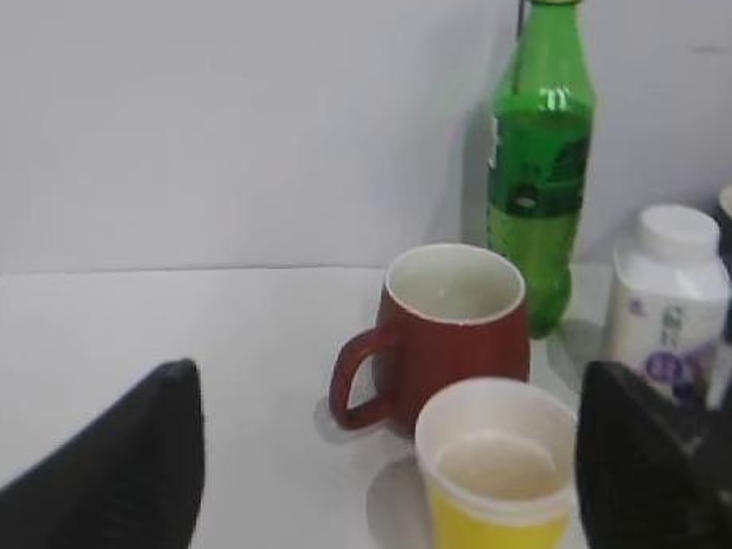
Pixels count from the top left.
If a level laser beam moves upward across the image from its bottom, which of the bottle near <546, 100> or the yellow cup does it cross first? the yellow cup
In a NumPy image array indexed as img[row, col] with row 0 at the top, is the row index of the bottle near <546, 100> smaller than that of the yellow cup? yes
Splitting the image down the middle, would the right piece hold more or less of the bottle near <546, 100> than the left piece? more
